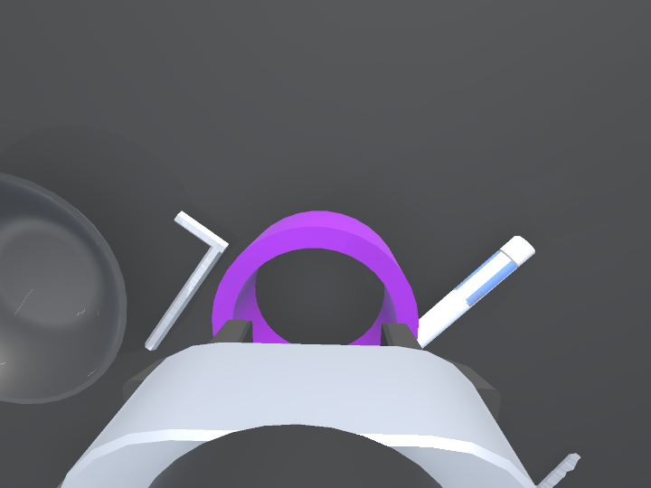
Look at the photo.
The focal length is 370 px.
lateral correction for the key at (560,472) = Right 15.3 cm.
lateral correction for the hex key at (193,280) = Left 7.3 cm.
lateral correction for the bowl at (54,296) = Left 15.7 cm.
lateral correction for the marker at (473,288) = Right 8.3 cm.
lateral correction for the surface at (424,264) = Right 5.9 cm.
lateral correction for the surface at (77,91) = Left 12.9 cm.
